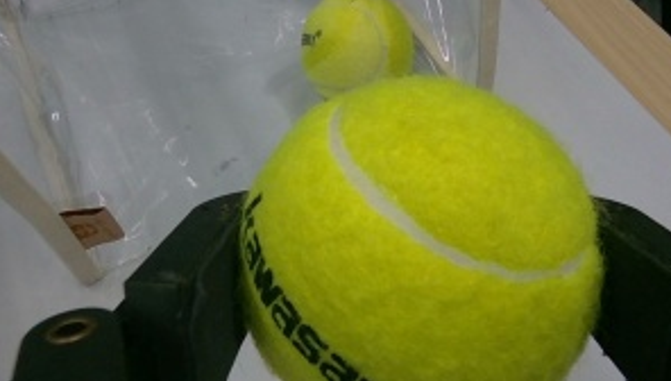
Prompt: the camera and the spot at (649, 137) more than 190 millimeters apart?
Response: Yes

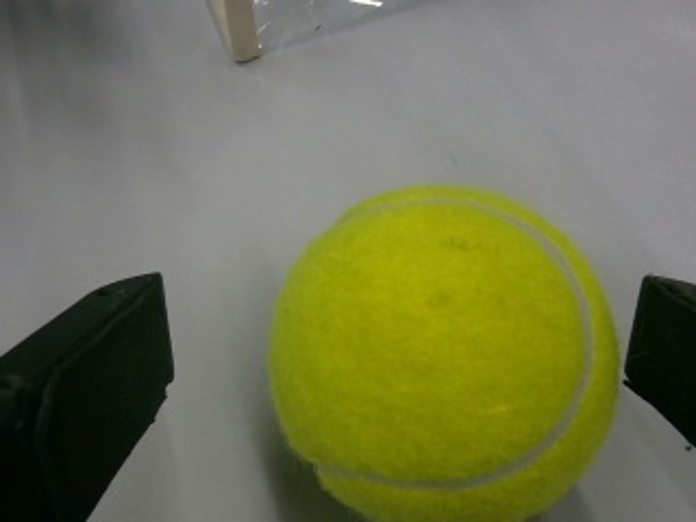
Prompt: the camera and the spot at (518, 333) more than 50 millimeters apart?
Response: Yes

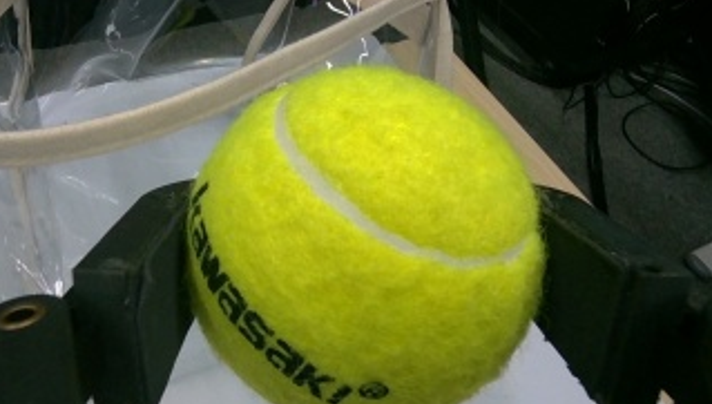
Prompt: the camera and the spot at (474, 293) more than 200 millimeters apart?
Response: No

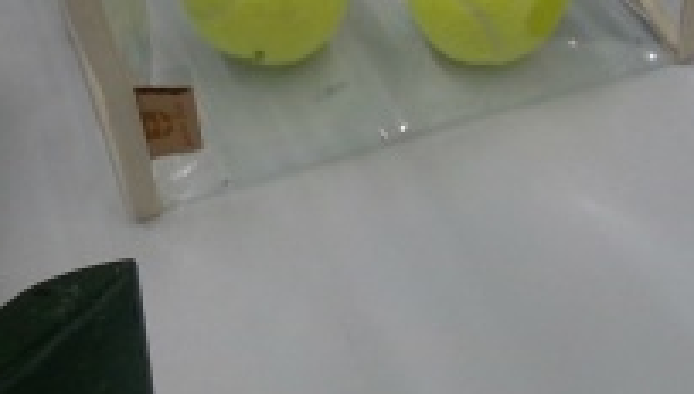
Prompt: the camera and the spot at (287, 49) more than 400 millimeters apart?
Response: No

